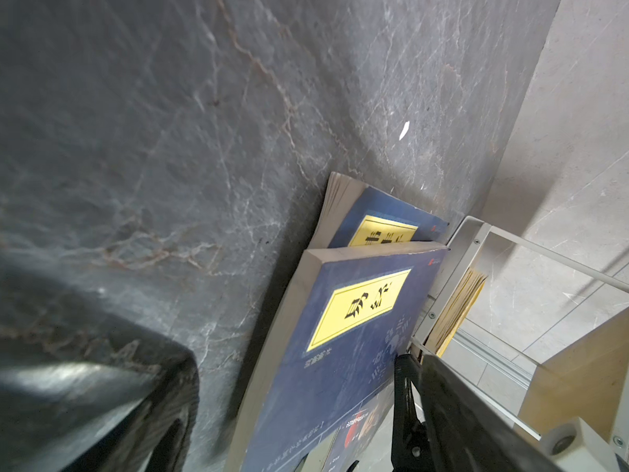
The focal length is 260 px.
Q: I'd like the distance from the camera to the point at (374,359). Use millimetres.
A: 199 mm
Q: Okay, the point at (563,310) versus the point at (423,121): which one's closer to the camera?
A: the point at (423,121)
Q: In terms of distance from the camera, does the point at (444,285) exceed the point at (186,219)? Answer yes or no.
A: yes
Q: Is the point at (507,266) more than 400 mm from where the picture was taken? Answer yes or no.
A: yes
Q: Depth reading at the point at (582,97), in millimetres?
A: 345 mm
